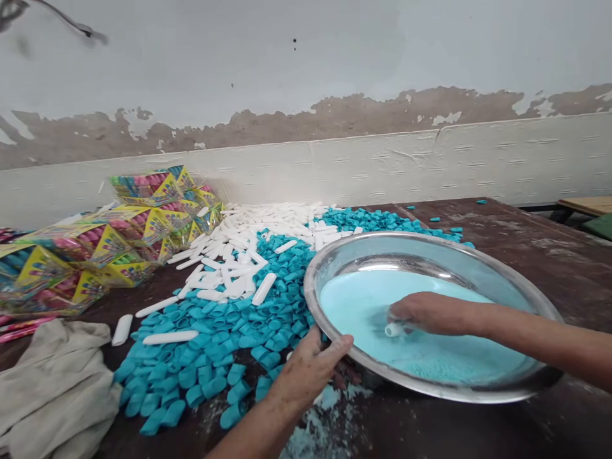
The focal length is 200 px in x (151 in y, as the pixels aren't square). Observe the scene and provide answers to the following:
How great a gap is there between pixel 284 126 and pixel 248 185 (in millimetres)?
331

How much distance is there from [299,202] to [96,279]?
75.7 cm

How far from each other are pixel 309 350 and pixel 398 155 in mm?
904

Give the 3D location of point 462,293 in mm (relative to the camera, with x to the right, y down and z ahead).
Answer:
(301, 165, 385)

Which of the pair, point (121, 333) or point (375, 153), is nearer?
point (121, 333)

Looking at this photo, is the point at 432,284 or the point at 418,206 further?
the point at 418,206

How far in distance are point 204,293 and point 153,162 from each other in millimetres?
761

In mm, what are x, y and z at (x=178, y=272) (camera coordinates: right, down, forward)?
(-385, 175, 601)

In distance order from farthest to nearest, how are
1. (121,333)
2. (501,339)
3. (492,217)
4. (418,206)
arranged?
(418,206) → (492,217) → (121,333) → (501,339)

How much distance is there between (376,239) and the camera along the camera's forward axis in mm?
490

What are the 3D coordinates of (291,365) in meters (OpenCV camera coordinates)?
(-0.016, 0.209, 0.230)

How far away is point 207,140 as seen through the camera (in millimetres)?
753

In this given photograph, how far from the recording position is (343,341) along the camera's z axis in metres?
0.252

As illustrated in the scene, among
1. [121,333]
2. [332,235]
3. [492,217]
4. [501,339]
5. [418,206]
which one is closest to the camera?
[501,339]

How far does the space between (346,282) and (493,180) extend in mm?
1006

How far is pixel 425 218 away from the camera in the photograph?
79.3 centimetres

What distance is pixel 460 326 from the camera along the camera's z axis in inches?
9.30

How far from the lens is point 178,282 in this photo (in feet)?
1.847

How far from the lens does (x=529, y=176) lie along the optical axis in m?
0.904

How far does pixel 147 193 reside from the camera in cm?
56.3

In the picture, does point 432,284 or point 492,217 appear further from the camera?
point 492,217

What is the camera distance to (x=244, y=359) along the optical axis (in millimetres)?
346

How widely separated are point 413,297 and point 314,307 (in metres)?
0.148
